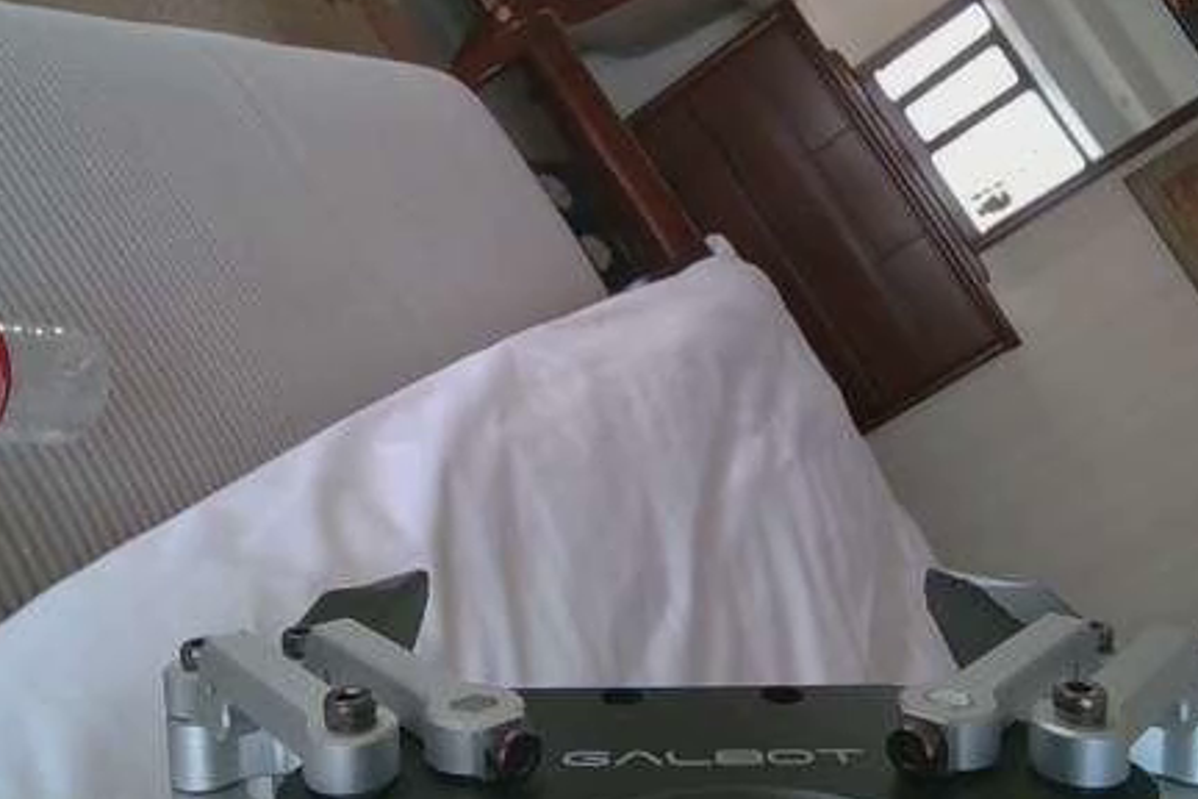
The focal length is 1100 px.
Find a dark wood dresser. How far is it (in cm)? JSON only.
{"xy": [777, 159], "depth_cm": 311.2}
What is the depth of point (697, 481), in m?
0.945
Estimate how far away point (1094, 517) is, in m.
3.482
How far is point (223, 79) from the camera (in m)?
1.014
